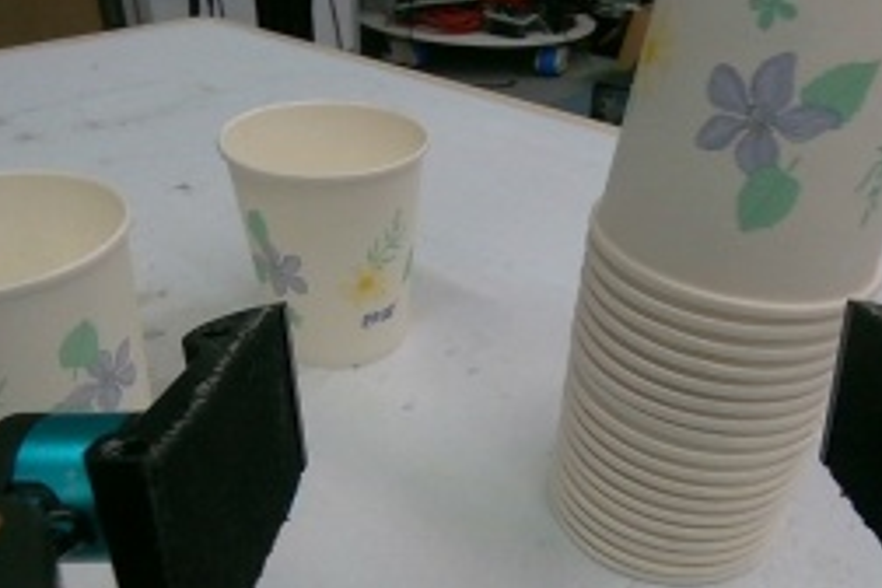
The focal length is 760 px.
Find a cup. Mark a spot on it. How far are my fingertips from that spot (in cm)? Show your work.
Where the fingertips would meet: at (564, 449), depth ~ 11.2 cm
Cup: at (320, 155), depth ~ 28.8 cm
Forward = object depth - fingertip depth = 28.8 - 11.2 = 17.6 cm
Right of the fingertips ~ -7.8 cm
Down from the fingertips ~ -9.9 cm
Total distance = sqrt(forward**2 + right**2 + down**2) = sqrt(17.6**2 + (-7.8)**2 + (-9.9)**2) = 21.6 cm
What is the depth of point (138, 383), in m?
0.22
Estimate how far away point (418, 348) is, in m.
0.30
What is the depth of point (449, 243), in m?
0.38
